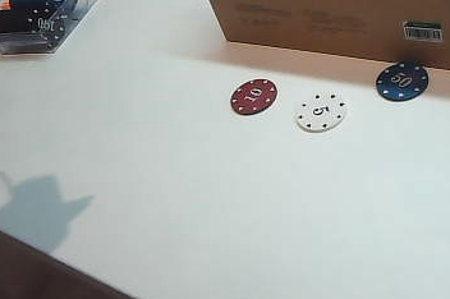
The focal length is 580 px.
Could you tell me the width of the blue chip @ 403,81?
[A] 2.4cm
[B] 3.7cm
[B]

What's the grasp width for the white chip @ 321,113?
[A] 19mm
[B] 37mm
[B]

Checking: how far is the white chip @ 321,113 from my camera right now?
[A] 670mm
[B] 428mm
[B]

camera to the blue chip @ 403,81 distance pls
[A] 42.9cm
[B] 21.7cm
[A]

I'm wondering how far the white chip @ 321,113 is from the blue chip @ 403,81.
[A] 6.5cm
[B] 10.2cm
[A]

